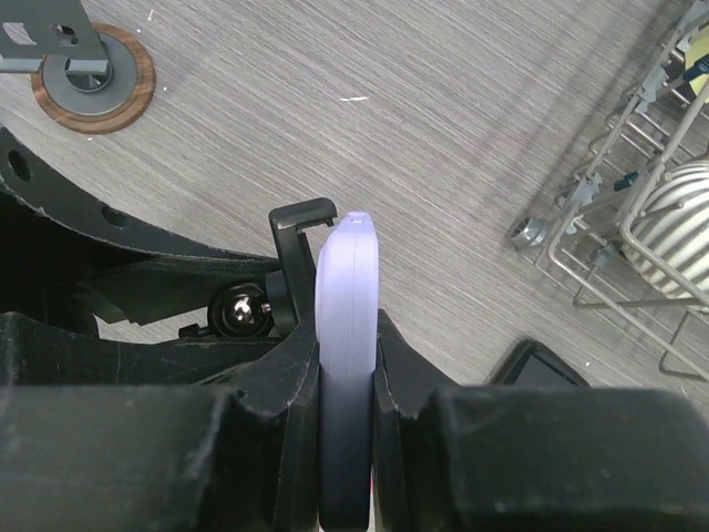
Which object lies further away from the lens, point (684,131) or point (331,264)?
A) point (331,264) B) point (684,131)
B)
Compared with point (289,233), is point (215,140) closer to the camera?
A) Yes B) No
B)
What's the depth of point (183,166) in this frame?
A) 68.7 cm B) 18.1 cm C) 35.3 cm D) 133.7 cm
C)
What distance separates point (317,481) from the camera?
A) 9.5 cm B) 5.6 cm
A)
